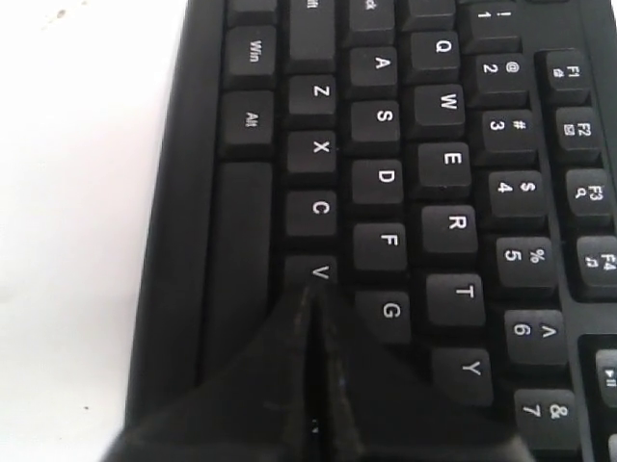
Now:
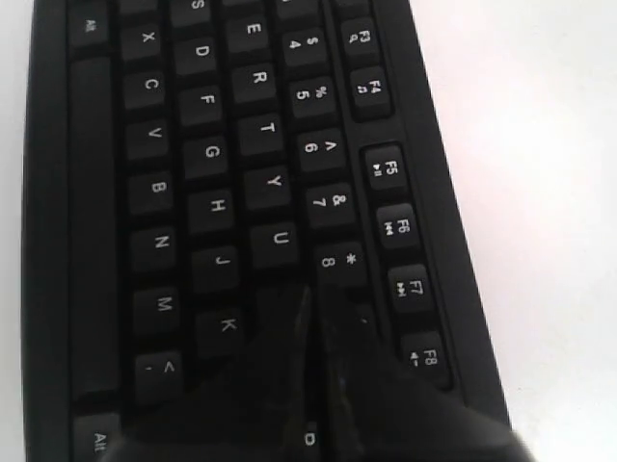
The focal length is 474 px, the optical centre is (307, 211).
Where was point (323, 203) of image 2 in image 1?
[536, 412]
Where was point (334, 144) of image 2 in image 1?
[551, 332]
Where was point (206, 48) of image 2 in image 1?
[389, 174]
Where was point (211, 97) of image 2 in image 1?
[392, 239]
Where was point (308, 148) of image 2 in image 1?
[516, 331]
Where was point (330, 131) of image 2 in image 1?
[546, 312]
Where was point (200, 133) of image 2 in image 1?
[373, 281]
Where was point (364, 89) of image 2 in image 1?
[592, 264]
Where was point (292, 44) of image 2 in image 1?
[498, 188]
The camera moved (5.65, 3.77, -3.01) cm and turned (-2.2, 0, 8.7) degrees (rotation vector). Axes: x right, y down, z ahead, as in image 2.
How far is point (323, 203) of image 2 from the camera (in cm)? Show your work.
Same point in image 1: (536, 412)
Lens distortion: small
Without the rotation = (536, 412) rotated by (2.2, 0, -8.7) degrees = (559, 355)
Parallax in x = 559 − 323 = 236 px
Pixels from centre = 559 − 307 = 252 px
Depth = (focal length × move right − pixels from centre × move ahead) ÷ parallax = (474 × 5.65 − 252 × (-3.01)) ÷ 236 = (2678.1 − (-758.52)) ÷ 236 = 3436.62 ÷ 236 = 14.6 cm
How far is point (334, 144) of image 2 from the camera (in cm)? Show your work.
Same point in image 1: (551, 332)
Lens distortion: small
Without the rotation = (551, 332) rotated by (2.2, 0, -8.7) degrees = (563, 275)
Parallax in x = 563 − 334 = 229 px
Pixels from centre = 563 − 307 = 256 px
Depth = (focal length × move right − pixels from centre × move ahead) ÷ parallax = (474 × 5.65 − 256 × (-3.01)) ÷ 229 = (2678.1 − (-770.56)) ÷ 229 = 3448.66 ÷ 229 = 15.1 cm
